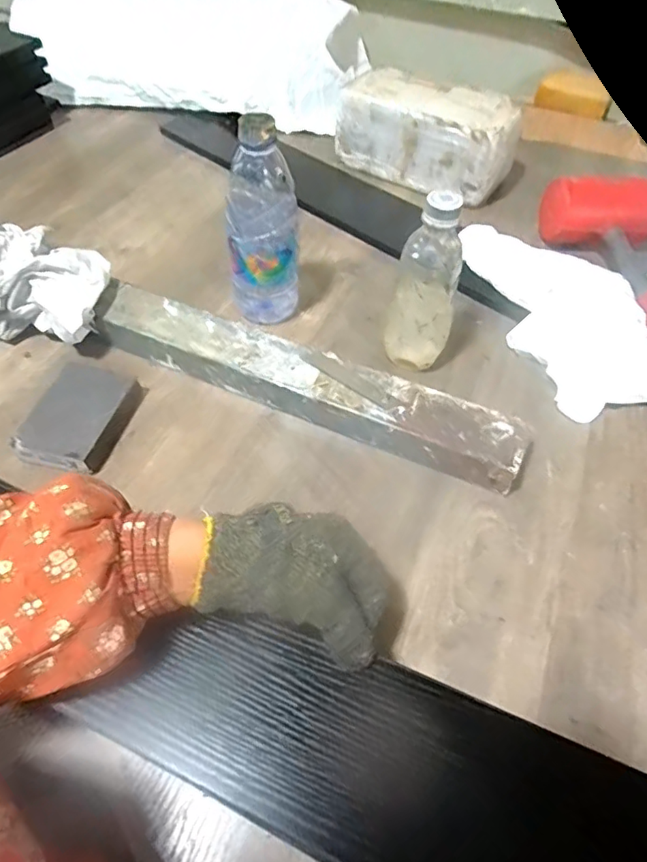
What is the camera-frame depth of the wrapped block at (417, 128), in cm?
73.5
